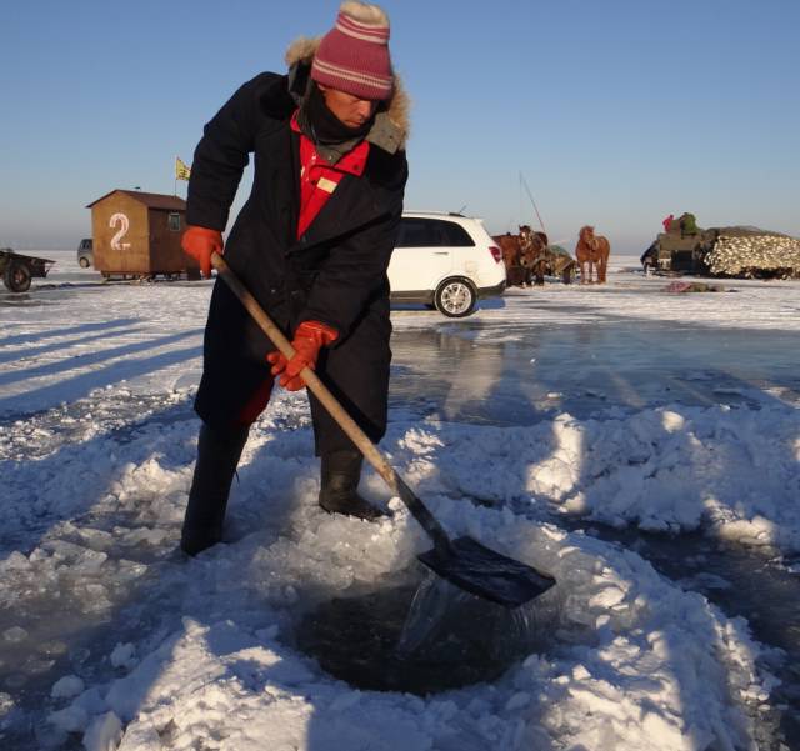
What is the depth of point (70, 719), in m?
1.893
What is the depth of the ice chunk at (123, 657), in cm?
217.4
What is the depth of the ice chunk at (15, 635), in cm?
232.6
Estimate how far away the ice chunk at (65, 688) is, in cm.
202.9
